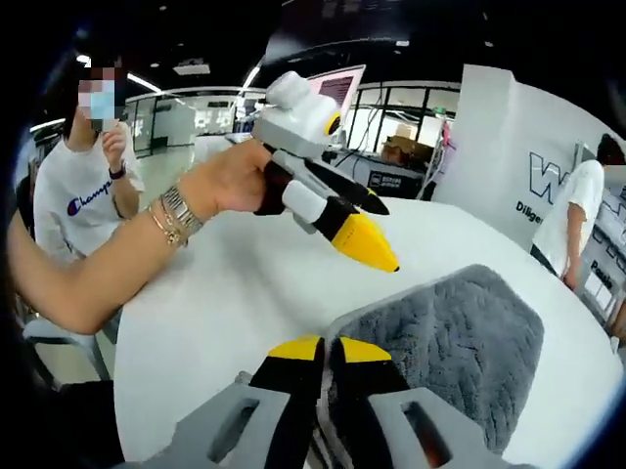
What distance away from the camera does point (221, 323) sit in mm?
159

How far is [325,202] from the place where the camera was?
0.15 meters

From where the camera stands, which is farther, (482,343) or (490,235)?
(490,235)

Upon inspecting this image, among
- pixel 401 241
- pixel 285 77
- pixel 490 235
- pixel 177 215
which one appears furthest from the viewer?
pixel 490 235

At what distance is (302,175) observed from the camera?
0.509 ft

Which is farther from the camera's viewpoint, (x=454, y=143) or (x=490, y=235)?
(x=454, y=143)

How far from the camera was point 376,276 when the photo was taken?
267 millimetres

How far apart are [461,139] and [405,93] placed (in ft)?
6.54

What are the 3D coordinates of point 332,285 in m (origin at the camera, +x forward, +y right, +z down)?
(0.236, 0.008, 0.049)

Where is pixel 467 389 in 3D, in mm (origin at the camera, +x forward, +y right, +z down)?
(102, 112, 115)

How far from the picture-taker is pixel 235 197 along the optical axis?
19.0cm

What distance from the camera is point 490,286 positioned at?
231 mm

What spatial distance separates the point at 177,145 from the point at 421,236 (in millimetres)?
6362

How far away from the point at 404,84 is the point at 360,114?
147.9cm

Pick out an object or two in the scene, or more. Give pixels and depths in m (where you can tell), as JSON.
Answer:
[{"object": "table", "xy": [216, 303], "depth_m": 0.178}, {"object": "towel", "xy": [460, 342], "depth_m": 0.148}, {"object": "white shirt", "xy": [83, 194]}]

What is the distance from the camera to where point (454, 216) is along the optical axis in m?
0.70

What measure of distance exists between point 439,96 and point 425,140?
916mm

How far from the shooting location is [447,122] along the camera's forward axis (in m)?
1.89
